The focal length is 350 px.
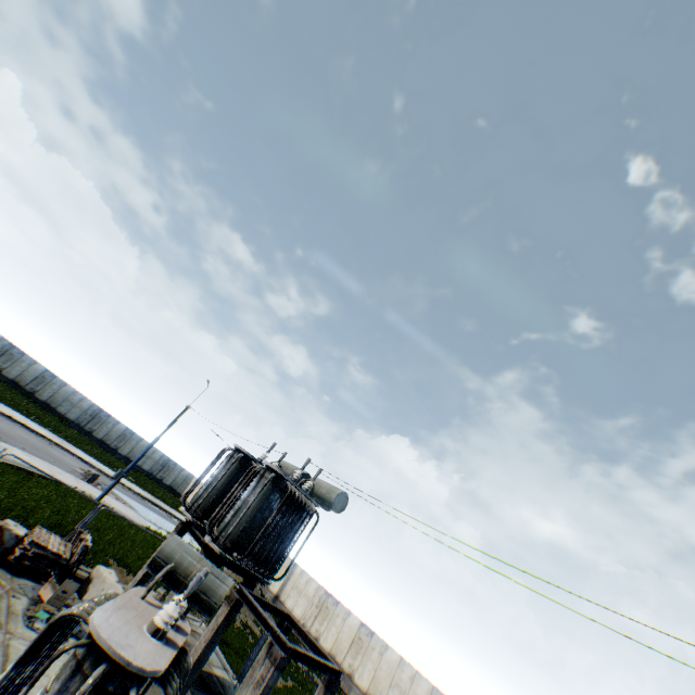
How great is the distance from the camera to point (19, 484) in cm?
1572

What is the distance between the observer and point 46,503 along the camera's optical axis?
1567 centimetres

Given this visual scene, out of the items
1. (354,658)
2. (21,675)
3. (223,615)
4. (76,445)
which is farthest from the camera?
(76,445)

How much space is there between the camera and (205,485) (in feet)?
42.3

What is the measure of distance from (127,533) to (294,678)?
38.9ft

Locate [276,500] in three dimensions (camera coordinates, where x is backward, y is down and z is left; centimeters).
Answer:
(-1145, 503, 234)

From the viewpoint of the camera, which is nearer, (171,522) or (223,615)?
(223,615)

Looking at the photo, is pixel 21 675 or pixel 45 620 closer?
pixel 21 675

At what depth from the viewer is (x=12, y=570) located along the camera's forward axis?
412 inches

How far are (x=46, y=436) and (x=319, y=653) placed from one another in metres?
30.6

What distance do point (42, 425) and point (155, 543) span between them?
19998 millimetres

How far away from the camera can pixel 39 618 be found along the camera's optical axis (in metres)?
9.48

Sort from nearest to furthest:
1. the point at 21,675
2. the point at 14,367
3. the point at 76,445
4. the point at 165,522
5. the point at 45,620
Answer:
the point at 21,675 < the point at 45,620 < the point at 165,522 < the point at 76,445 < the point at 14,367

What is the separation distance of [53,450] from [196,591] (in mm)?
27791

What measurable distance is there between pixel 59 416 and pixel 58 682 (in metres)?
45.1

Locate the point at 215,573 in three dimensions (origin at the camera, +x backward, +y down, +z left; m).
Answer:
(-7.73, 5.03, 2.93)

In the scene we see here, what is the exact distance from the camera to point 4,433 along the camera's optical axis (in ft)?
73.2

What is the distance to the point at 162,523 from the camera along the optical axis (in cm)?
2981

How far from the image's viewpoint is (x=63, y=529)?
14766 mm

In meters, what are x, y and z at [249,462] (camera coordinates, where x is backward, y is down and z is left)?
(-13.37, 4.41, 3.78)

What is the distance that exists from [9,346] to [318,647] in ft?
149

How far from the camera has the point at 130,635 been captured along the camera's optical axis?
5.29m

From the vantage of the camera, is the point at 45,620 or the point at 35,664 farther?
the point at 45,620
